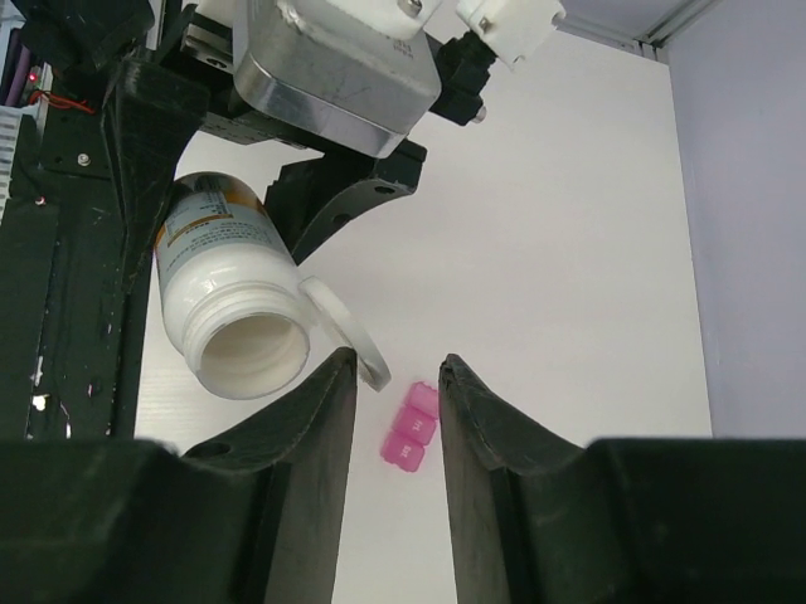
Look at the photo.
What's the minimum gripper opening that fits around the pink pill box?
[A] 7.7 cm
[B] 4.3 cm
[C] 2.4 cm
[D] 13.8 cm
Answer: B
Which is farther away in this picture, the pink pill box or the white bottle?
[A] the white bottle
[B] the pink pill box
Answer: B
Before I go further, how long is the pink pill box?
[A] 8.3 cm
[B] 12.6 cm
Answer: A
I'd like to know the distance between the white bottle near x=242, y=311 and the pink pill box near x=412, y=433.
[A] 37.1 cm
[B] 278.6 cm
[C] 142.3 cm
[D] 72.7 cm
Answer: A
